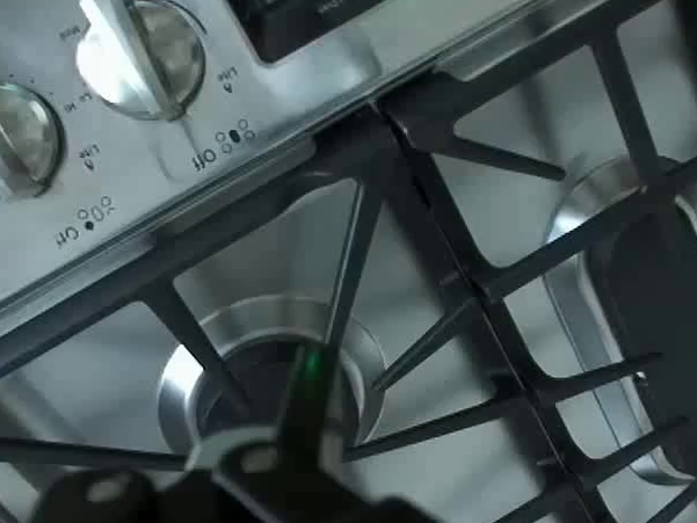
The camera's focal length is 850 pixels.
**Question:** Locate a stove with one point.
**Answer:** (x=409, y=29)

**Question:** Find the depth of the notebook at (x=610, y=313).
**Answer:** Not visible.

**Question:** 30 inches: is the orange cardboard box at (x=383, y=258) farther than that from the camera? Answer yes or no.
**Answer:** No orange cardboard box in this image.

